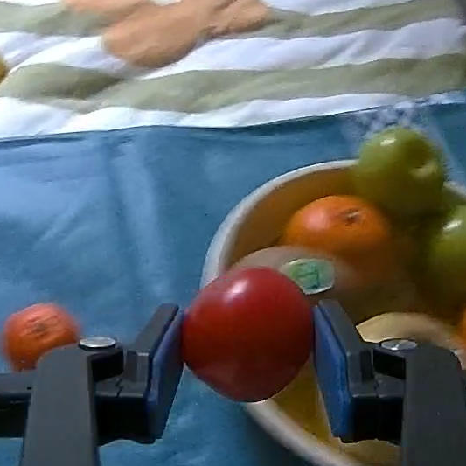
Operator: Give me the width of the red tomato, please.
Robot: 1.2 inches
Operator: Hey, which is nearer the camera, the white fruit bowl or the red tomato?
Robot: The red tomato
